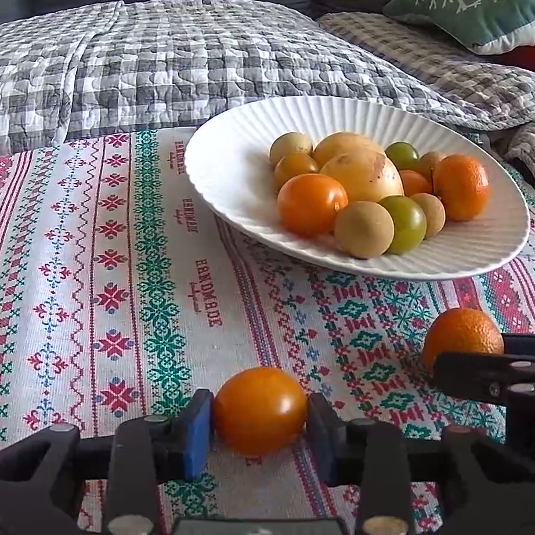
<question>On a mirror-reversed display of this view, which side of the mandarin at [461, 178] would the small smooth orange tomato at [260, 406] show up on, right or left?</question>
<answer>Right.</answer>
<question>If the aim is to nudge the small smooth orange tomato at [260, 406] so it ends up further from the mandarin at [461, 178], should the gripper contact the small smooth orange tomato at [260, 406] on its right or left side from the camera's perspective?</question>
<answer>Right.</answer>
<question>Comparing closeness to the camera, which of these claims is accurate: the small smooth orange tomato at [260, 406] is nearer or the mandarin at [461, 178] is nearer?</question>
<answer>The small smooth orange tomato is nearer.</answer>
<question>A time-of-flight sensor at the camera times light round trips. Which gives the shorter round trip: the mandarin at [461, 178] or the small smooth orange tomato at [260, 406]?</question>
<answer>The small smooth orange tomato.</answer>
